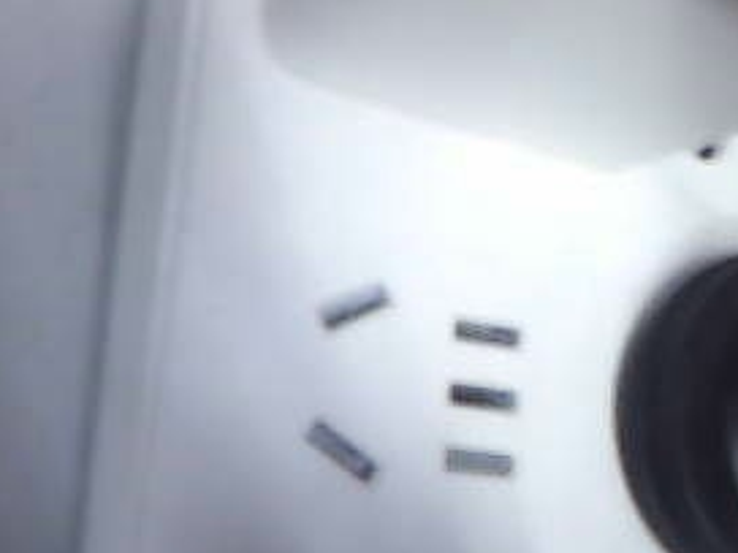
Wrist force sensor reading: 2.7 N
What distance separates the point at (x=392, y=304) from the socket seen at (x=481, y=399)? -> 1.3 centimeters
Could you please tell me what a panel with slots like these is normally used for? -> Plugging in electrical devices
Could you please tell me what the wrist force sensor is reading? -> The wrist force sensor is reading 2.7 N.
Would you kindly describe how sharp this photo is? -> The photo is rather blurry, with soft edges and little fine detail.
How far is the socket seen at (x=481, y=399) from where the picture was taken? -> 11.5 centimeters
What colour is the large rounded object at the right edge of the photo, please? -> Black
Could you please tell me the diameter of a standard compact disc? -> A standard compact disc is 12 centimetres in diameter.
